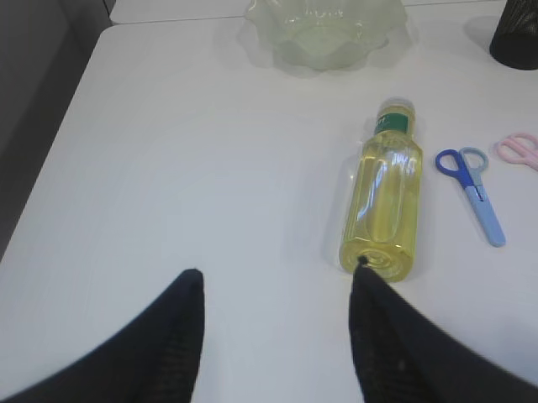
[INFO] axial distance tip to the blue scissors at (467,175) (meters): 0.315
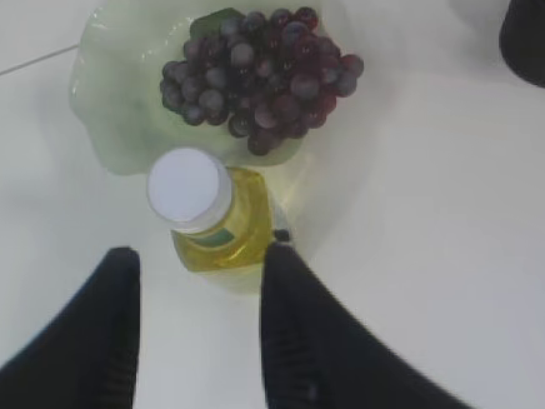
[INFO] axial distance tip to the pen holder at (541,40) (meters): 0.311
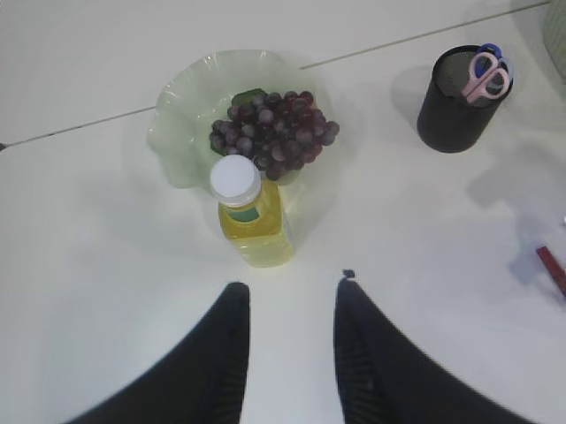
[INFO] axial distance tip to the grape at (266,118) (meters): 0.413
